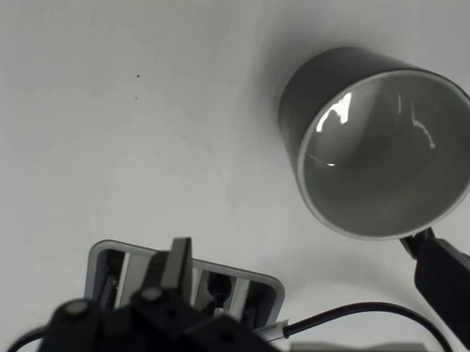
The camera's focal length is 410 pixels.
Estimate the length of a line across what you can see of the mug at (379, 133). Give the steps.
Real size: about 8.1 cm
Opposite edges: (345, 234), (404, 63)
Size in the image = sqrt((404 - 345)^2 + (234 - 63)^2) = 181 px
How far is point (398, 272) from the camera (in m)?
0.322
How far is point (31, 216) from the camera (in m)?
0.318
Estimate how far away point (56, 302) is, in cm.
35.0
